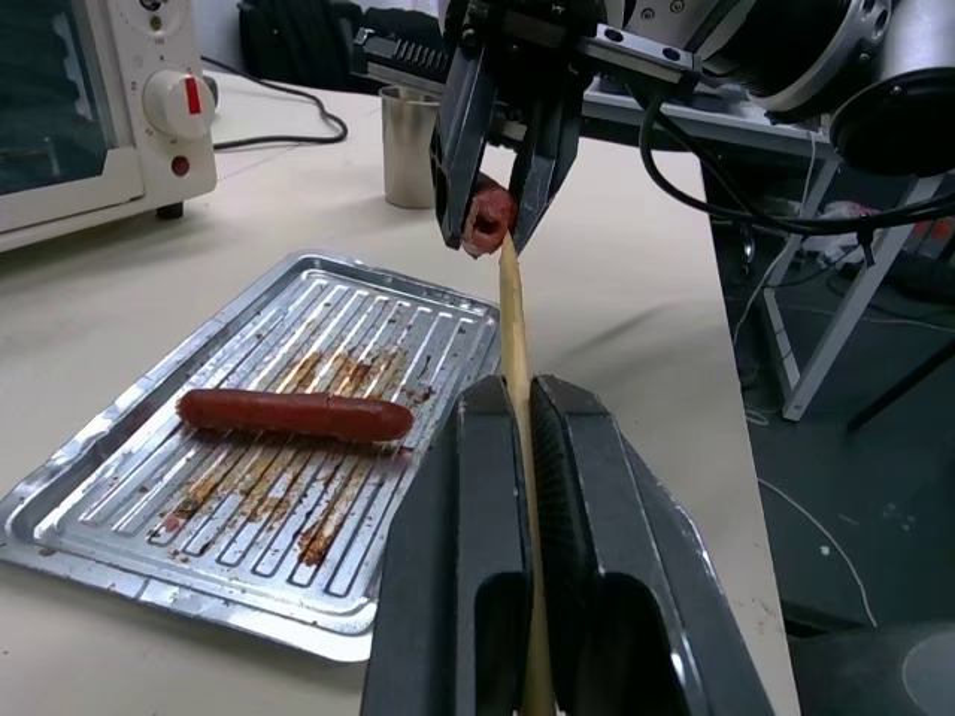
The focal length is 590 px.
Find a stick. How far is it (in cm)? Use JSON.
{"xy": [539, 689], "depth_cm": 6.5}
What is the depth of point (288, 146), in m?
0.581
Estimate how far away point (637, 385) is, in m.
0.306
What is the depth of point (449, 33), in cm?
20.3
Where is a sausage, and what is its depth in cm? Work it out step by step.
Pixel: (309, 413)
Edge pixels: (178, 404), (413, 423)
Apparent size = √((413 - 178)² + (423 - 404)²) = 236 px
True size ≈ 9.5 cm
Distance from the camera = focal length · true size / apparent size = 590 · 9.5 / 236 = 23.8 cm
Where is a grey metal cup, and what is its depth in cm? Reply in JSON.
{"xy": [409, 112], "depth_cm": 44.1}
